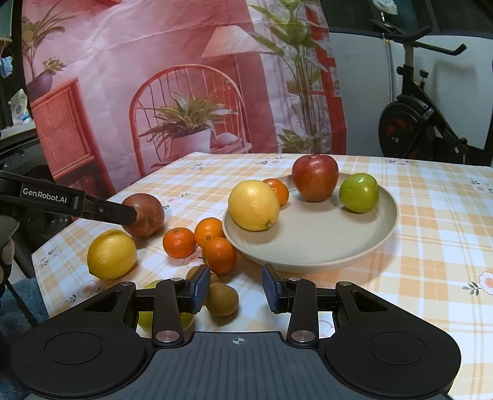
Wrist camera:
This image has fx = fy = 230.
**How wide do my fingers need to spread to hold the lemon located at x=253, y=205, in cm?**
5.7

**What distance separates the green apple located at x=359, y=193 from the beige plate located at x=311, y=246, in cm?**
8.0

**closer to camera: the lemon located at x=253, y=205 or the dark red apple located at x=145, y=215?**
lemon

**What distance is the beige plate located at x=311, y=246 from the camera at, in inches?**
8.5

